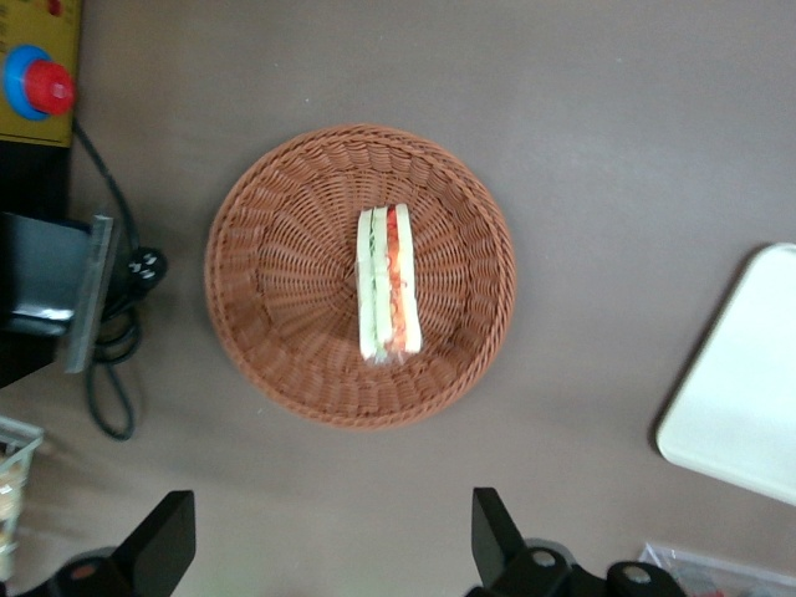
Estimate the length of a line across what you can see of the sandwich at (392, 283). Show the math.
Actual size ≈ 4.9 cm
Edges: (357, 286), (414, 282)
Size in the image = √((414 − 357)² + (286 − 282)²) = 57 px
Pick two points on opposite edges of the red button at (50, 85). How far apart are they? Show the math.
Actual size ≈ 4.1 cm
Edges: (50, 61), (50, 113)
Size in the image = 113 − 61 = 52 px
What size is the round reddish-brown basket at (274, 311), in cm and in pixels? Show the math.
Actual size ≈ 29.0 cm
Edges: (251, 166), (471, 386)
Size in the image = √((471 − 251)² + (386 − 166)²) = 311 px
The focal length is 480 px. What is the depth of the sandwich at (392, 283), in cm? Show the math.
Distance from the camera = focal length × actual size ÷ size in the image = 480 × 4.9 ÷ 57 = 41.3 cm
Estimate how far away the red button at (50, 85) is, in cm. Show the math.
Distance from the camera = focal length × actual size ÷ size in the image = 480 × 4.1 ÷ 52 = 37.8 cm
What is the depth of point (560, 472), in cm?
56.4
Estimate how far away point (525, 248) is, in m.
0.500
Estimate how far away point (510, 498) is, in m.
0.572
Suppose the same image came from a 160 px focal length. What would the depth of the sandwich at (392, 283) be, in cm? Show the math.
Distance from the camera = focal length × actual size ÷ size in the image = 160 × 4.9 ÷ 57 = 13.8 cm
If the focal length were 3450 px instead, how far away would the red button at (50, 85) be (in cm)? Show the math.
Distance from the camera = focal length × actual size ÷ size in the image = 3450 × 4.1 ÷ 52 = 272.0 cm
